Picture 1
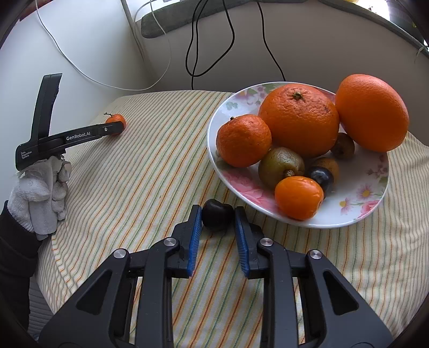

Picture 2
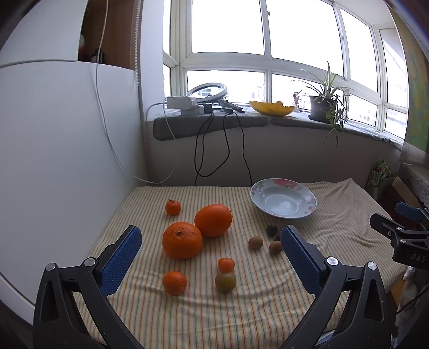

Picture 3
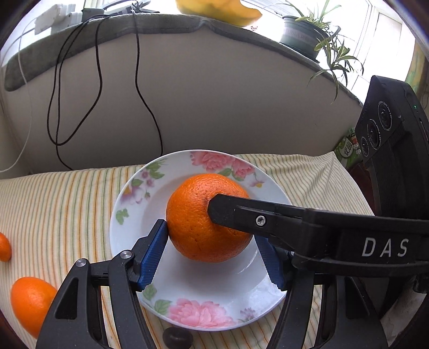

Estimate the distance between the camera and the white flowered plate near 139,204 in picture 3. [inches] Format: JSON {"estimate_in": 5.5}
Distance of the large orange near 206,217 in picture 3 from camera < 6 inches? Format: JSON {"estimate": true}
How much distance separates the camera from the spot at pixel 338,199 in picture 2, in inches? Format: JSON {"estimate_in": 15.9}
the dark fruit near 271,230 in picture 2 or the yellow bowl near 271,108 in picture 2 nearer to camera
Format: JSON {"estimate": "dark fruit"}
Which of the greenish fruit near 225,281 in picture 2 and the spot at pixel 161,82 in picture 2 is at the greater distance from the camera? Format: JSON {"estimate": "spot at pixel 161,82 in picture 2"}
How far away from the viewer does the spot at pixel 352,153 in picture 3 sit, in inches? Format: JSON {"estimate_in": 21.2}
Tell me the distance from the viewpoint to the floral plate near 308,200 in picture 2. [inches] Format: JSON {"estimate_in": 15.0}
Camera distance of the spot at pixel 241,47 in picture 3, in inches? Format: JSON {"estimate_in": 9.1}
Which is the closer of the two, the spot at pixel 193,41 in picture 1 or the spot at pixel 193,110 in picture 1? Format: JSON {"estimate": "spot at pixel 193,110 in picture 1"}
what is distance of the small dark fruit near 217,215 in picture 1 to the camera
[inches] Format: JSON {"estimate_in": 4.5}
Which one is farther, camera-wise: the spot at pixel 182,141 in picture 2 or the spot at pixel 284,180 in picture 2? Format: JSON {"estimate": "spot at pixel 182,141 in picture 2"}
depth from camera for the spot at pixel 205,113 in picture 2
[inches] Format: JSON {"estimate_in": 23.6}
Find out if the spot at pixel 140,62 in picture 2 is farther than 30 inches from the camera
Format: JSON {"estimate": false}
